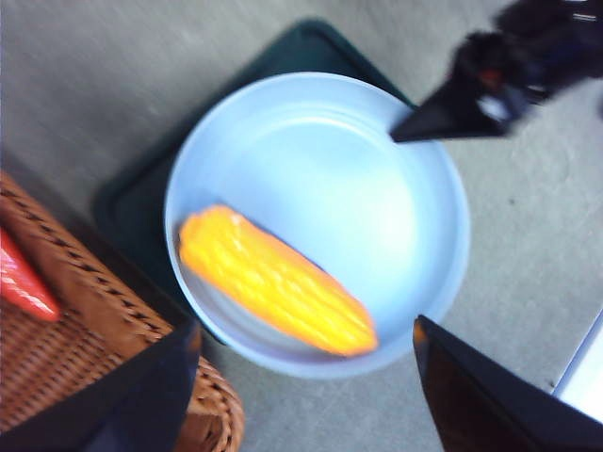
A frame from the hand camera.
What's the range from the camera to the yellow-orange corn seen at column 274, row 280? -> 28.0 cm
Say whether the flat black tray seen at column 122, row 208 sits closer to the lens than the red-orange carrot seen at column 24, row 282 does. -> No
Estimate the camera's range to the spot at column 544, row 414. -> 7.4 cm
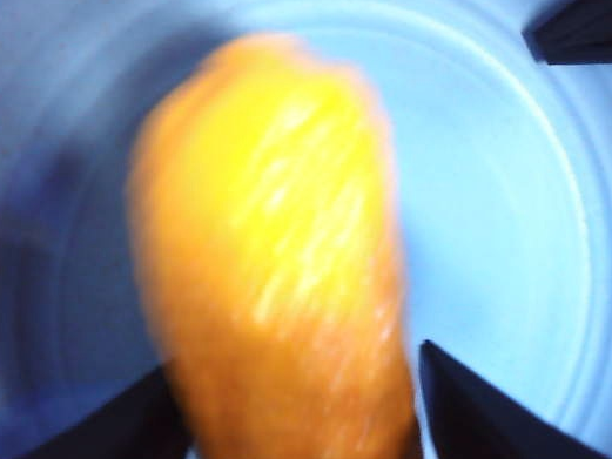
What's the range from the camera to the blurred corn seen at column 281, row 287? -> 9.5 cm
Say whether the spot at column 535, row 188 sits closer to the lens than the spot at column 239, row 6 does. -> No
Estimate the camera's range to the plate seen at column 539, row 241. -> 16.4 cm
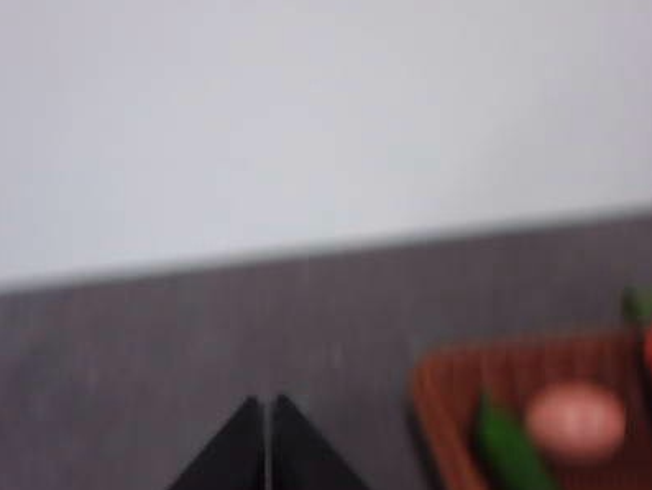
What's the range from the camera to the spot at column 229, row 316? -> 67.8 cm
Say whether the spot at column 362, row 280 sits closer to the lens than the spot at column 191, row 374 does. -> No
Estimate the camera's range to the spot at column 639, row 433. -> 49.0 cm
